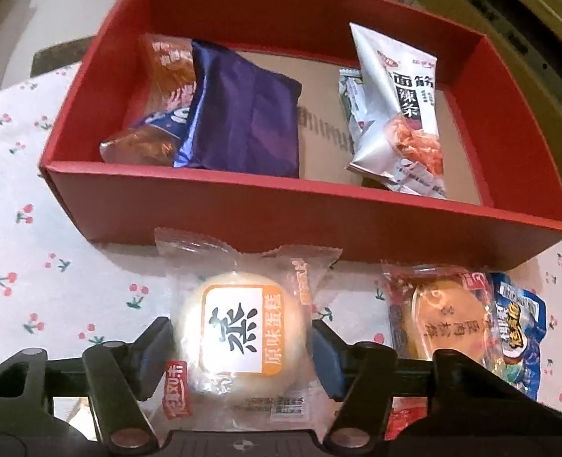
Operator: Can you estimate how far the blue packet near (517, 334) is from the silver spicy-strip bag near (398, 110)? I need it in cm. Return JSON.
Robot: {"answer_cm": 15.5}
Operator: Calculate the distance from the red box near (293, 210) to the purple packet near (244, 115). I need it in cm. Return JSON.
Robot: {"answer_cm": 6.9}
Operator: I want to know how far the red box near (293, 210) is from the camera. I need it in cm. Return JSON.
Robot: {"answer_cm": 15.1}
